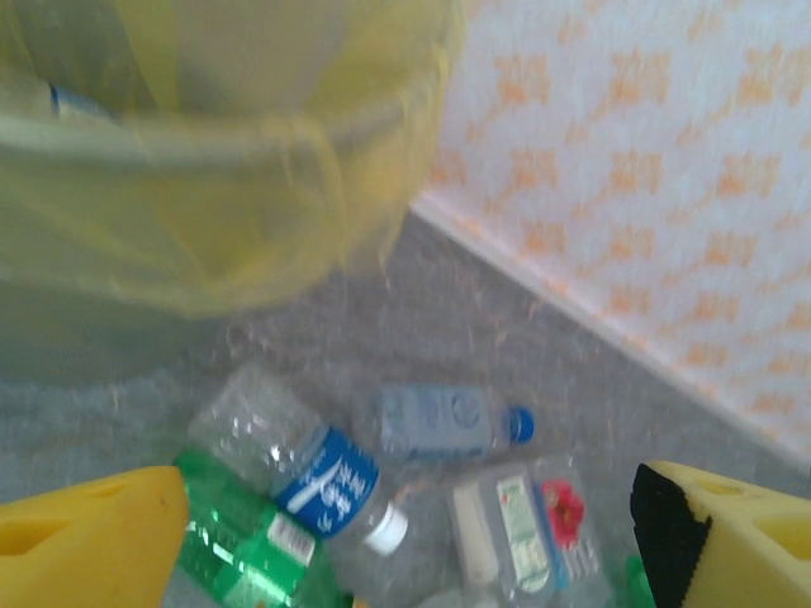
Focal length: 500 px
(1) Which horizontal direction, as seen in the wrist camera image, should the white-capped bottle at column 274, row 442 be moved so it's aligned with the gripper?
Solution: right
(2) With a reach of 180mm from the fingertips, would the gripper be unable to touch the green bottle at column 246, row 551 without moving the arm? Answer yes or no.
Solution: yes
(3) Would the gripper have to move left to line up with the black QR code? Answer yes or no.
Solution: yes
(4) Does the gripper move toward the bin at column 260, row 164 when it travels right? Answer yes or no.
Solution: no
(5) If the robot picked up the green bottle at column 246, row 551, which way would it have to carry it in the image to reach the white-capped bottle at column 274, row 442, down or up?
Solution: up
